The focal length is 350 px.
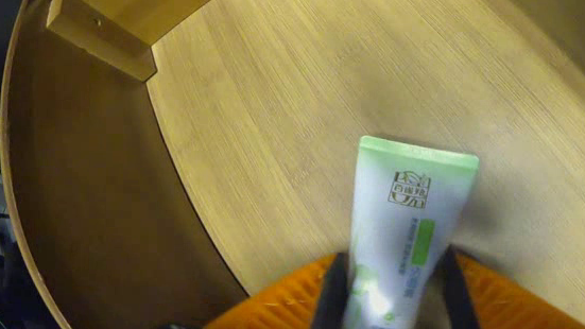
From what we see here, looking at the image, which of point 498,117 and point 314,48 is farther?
point 314,48

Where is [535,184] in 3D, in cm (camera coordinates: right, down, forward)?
(11.1, 1.4, 13.4)

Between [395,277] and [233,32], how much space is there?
0.19m

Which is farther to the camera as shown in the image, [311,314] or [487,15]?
[487,15]

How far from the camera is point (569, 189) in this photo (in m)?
0.13

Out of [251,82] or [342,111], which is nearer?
[342,111]

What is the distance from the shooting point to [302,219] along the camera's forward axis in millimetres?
171

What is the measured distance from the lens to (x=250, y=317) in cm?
10.7

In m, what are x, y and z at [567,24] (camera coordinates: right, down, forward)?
(0.152, -0.091, 0.136)

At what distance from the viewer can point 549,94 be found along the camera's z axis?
0.14 metres

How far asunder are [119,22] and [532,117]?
265mm

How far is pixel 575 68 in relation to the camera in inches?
5.20

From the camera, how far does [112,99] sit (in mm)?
190

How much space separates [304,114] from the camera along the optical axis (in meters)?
0.18

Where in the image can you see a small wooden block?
(100, 35)

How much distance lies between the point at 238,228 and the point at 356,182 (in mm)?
73

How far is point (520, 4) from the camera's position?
14.8 cm

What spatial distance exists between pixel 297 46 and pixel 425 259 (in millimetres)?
146
